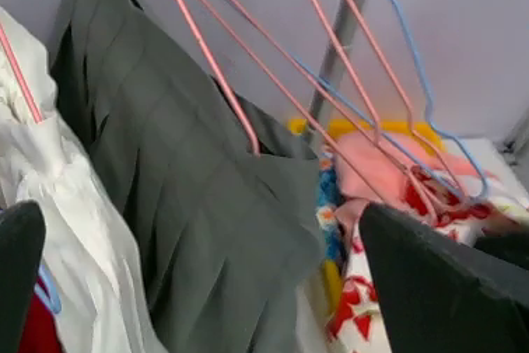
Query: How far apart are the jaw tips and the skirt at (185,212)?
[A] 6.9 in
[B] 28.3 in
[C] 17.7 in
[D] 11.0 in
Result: D
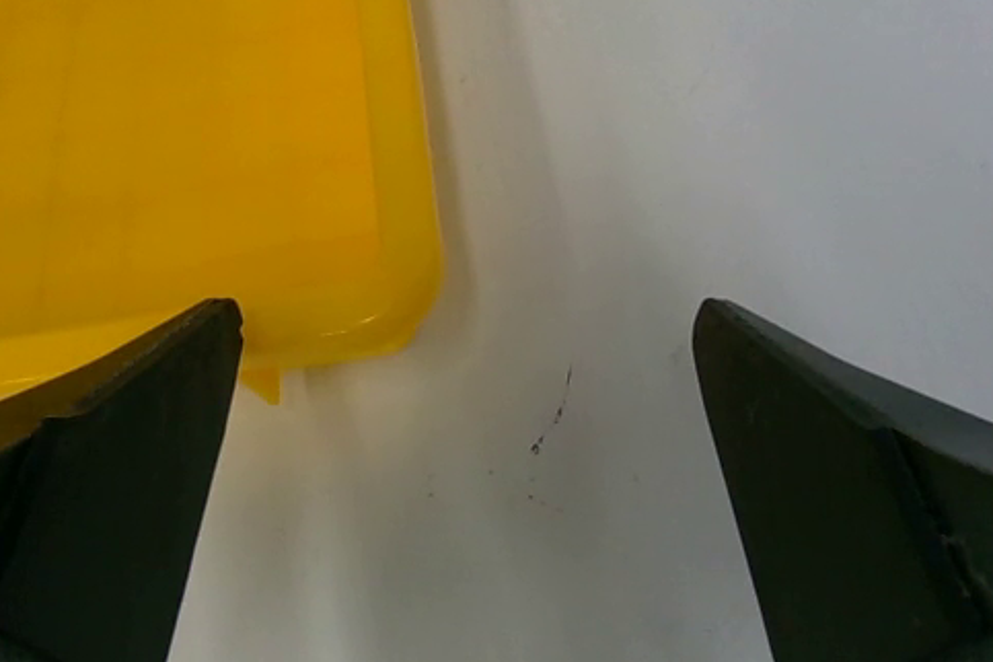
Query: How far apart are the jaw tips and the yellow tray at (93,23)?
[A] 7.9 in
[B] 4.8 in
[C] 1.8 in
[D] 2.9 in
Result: A
